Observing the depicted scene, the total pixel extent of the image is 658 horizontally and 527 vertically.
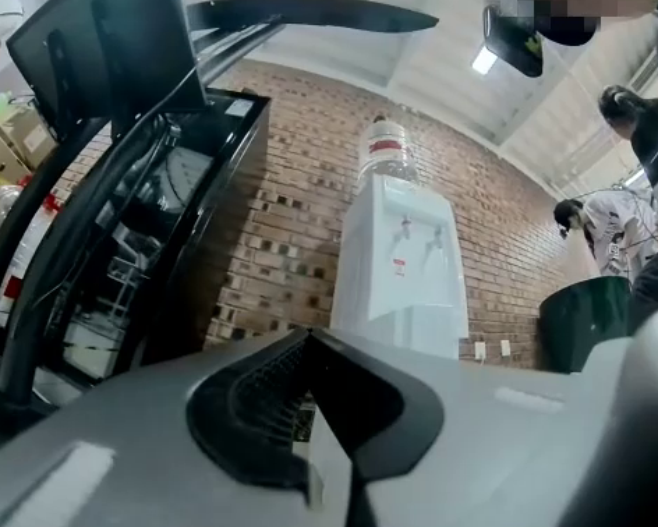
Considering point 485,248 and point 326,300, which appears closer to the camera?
point 326,300

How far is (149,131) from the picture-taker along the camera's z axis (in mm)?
222

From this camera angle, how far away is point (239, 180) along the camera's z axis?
21.23 inches

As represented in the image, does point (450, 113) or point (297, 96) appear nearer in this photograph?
point (297, 96)

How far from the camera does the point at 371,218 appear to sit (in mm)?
544

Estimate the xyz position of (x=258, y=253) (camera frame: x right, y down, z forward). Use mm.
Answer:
(-280, -38, 806)

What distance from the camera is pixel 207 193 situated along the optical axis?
1.259 feet

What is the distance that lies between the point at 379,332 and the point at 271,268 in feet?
1.68

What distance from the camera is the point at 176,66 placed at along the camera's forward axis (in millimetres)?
150

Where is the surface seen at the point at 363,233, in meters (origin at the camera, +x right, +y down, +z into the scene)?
(0.096, -0.082, 0.582)

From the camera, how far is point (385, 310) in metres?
0.45

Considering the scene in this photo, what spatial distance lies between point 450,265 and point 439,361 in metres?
0.58

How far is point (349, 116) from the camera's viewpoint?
1.31m

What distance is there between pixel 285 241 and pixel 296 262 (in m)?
0.10

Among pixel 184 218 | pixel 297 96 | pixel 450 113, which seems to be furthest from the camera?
pixel 450 113

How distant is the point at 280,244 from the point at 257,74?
153.8 centimetres

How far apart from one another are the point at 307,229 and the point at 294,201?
0.15 m

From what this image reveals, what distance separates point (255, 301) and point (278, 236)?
28.5 cm

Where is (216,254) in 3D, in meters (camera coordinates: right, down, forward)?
(-0.310, -0.019, 0.534)

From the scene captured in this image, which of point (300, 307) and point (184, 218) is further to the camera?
point (300, 307)

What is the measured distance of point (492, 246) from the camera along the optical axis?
4.281 ft

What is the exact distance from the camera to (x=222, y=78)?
110.3cm

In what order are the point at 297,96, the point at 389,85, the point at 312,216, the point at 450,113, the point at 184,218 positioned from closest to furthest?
the point at 184,218 → the point at 312,216 → the point at 297,96 → the point at 389,85 → the point at 450,113
